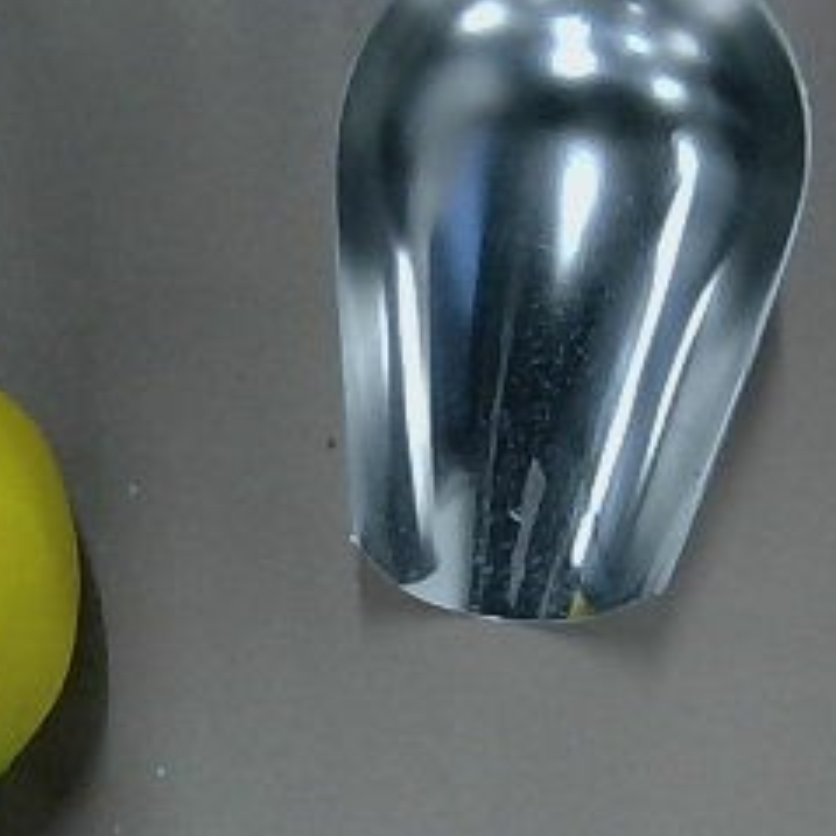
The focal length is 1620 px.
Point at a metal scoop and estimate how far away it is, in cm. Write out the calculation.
Position in the image: (575, 103)
Edge pixels: (337, 169), (806, 169)
Size in pixels = 806 - 337 = 469 px
Real size ≈ 9.7 cm
Depth = focal length · real size / size in pixels = 1620 · 9.7 / 469 = 33.5 cm
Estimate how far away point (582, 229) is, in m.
0.34
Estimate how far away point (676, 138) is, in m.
0.33
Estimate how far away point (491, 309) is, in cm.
34.4
